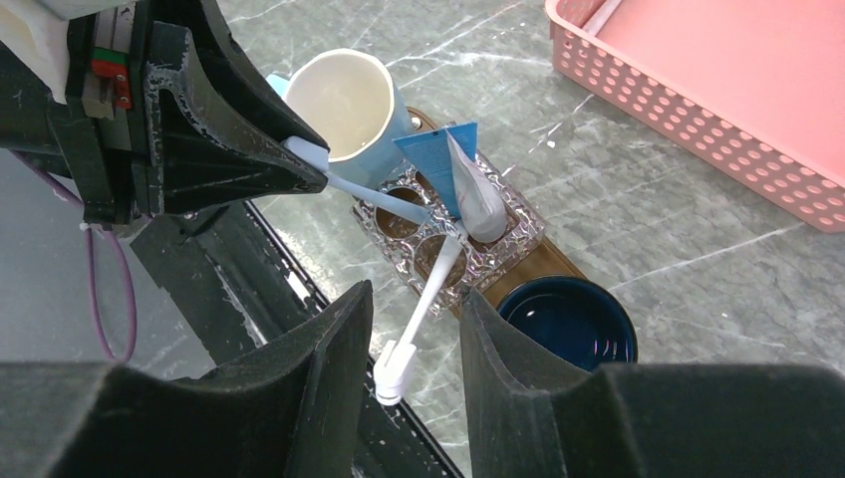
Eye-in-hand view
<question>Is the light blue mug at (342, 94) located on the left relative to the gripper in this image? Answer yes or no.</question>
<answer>yes</answer>
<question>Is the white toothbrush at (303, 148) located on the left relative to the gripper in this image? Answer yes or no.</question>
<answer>yes</answer>
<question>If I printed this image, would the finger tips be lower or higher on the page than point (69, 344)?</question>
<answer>higher</answer>
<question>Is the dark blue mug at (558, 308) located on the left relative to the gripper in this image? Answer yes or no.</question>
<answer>no</answer>
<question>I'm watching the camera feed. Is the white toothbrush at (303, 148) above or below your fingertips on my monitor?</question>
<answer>above</answer>
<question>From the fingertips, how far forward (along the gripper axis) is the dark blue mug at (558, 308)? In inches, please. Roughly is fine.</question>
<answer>4</answer>
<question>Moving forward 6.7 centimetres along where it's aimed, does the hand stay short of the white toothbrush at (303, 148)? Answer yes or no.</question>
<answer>yes</answer>
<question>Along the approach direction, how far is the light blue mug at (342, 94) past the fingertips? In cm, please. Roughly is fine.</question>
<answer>21</answer>
